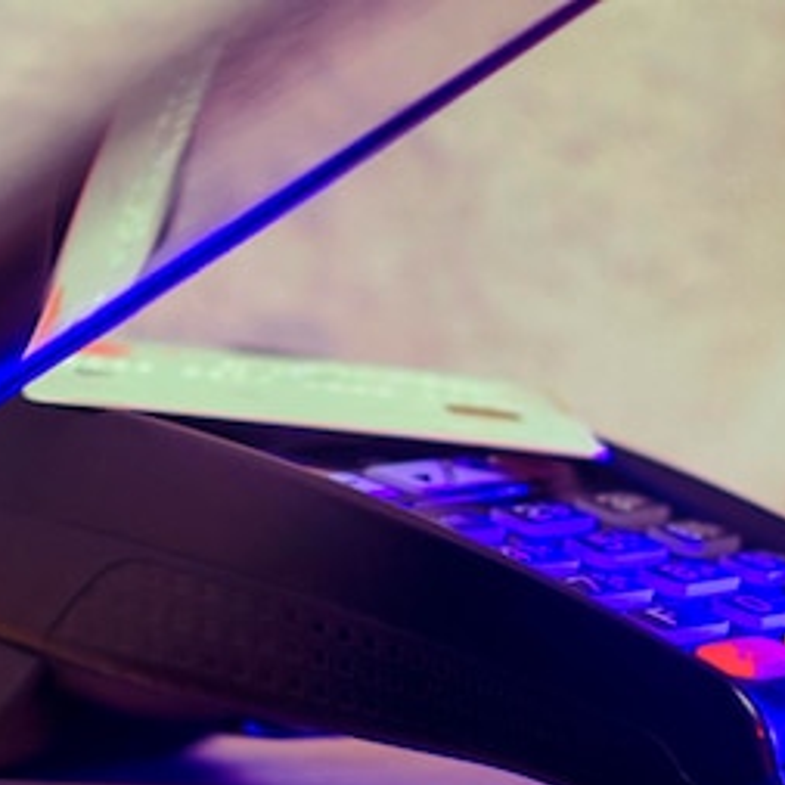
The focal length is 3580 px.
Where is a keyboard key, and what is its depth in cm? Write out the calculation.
Pixel: (445, 482)
Edges: (364, 473), (522, 485)
Apparent size = √((522 − 364)² + (485 − 473)²) = 158 px
Physical size ≈ 2.2 cm
Distance = focal length × physical size / apparent size = 3580 × 2.2 / 158 = 49.8 cm
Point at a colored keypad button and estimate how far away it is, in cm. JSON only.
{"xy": [752, 659], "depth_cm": 44.4}
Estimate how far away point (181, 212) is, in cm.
36.9
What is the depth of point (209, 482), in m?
0.47
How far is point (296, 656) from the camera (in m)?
0.47
